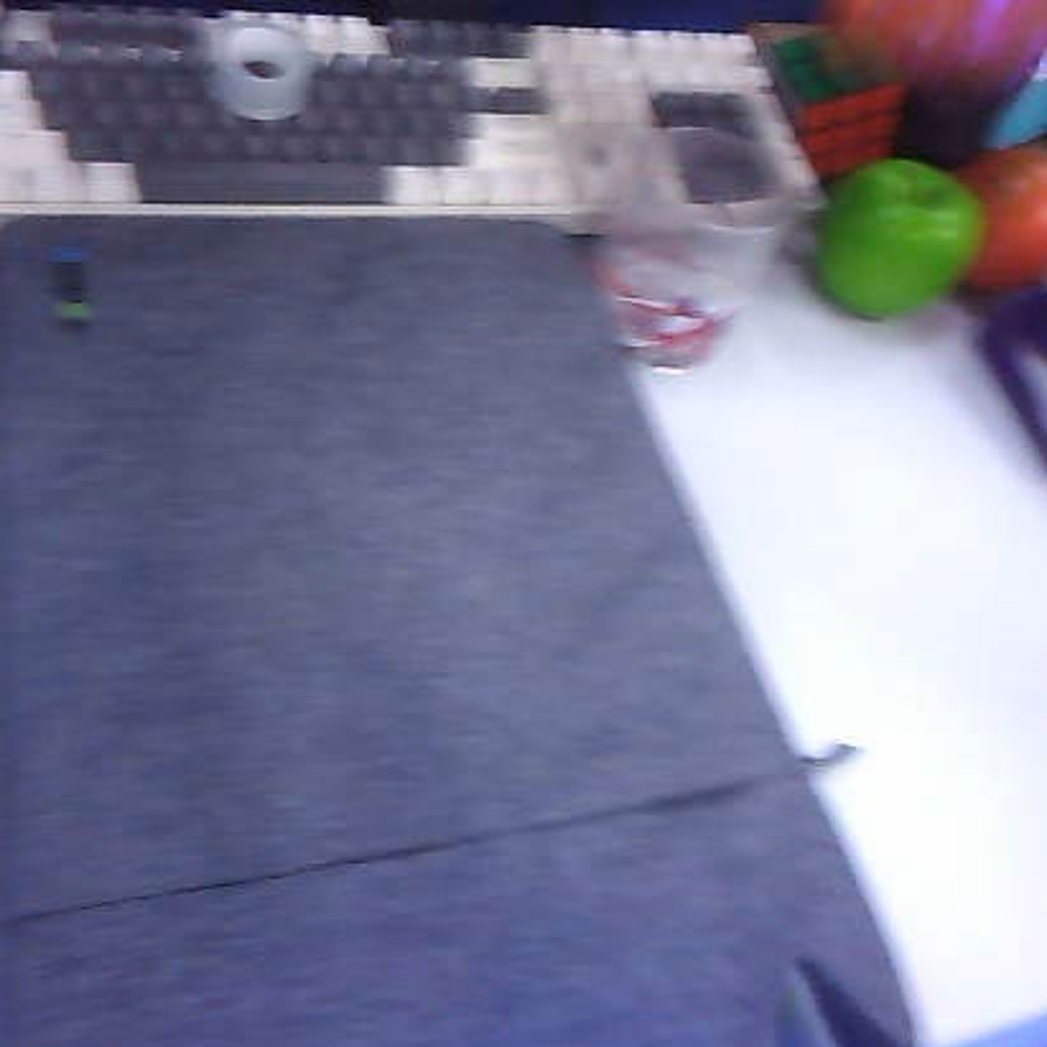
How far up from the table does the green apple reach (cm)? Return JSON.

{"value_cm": 6.9}

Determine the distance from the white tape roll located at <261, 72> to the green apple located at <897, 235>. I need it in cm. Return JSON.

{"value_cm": 33.0}

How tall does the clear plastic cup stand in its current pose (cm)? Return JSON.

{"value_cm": 8.4}

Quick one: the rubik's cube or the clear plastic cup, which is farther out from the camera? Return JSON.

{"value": "rubik's cube"}

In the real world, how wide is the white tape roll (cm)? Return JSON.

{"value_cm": 4.7}

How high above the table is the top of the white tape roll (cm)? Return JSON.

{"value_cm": 6.9}

